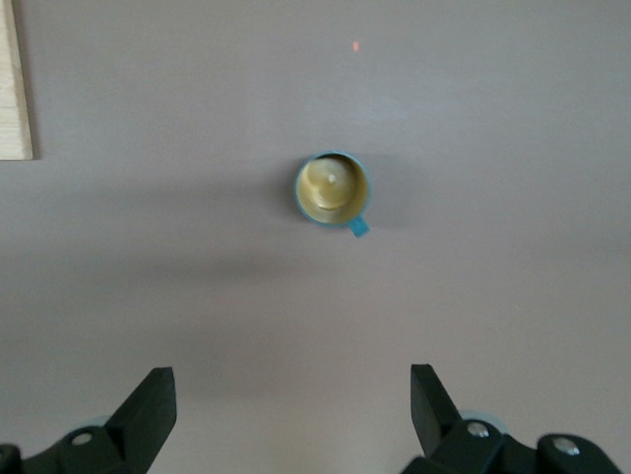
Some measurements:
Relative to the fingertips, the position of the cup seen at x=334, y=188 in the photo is higher.
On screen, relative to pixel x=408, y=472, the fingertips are higher.
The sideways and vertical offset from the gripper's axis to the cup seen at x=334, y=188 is 3.3cm to the right and 6.7cm up.
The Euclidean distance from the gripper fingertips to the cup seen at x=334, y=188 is 38.4cm.
